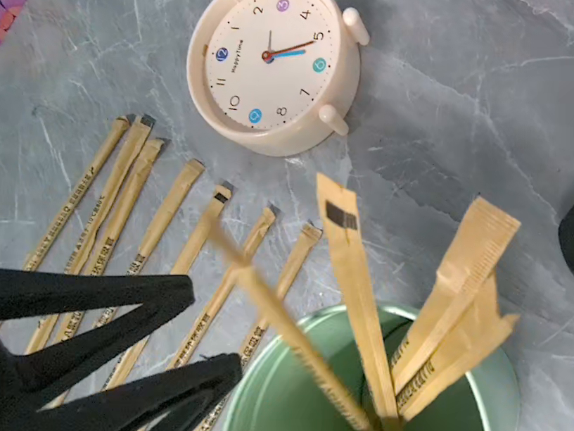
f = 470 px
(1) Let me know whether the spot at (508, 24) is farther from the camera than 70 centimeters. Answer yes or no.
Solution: No
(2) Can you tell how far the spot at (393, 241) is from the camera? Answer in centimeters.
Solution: 32.8 centimeters
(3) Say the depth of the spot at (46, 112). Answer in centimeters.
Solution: 51.1 centimeters
